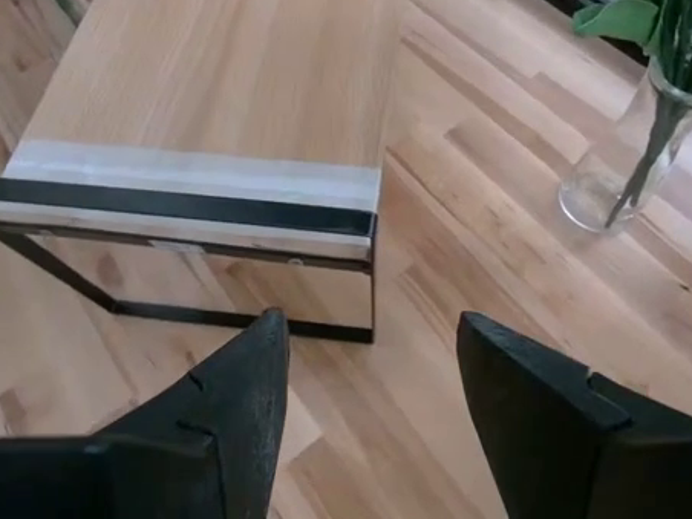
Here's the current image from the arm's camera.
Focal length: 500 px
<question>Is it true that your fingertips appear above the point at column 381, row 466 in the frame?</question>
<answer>Yes</answer>
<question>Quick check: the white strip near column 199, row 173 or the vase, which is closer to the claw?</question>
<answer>The white strip</answer>
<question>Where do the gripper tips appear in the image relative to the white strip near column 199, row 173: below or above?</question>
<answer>Below</answer>
